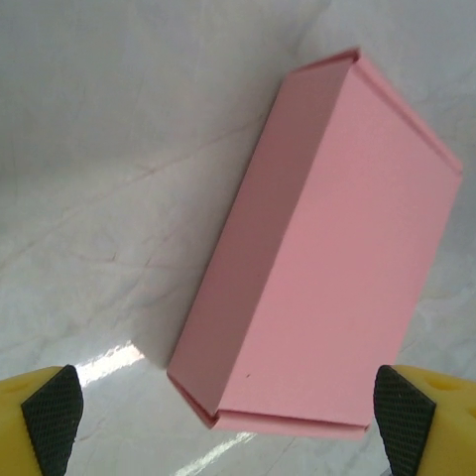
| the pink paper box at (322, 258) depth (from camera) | 6.3 inches |
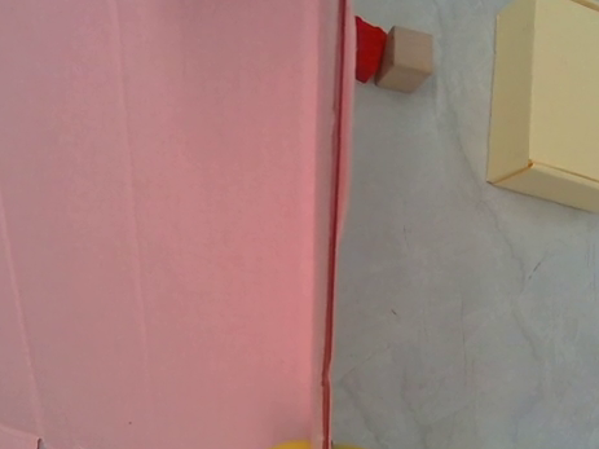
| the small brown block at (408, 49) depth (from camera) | 13.6 inches |
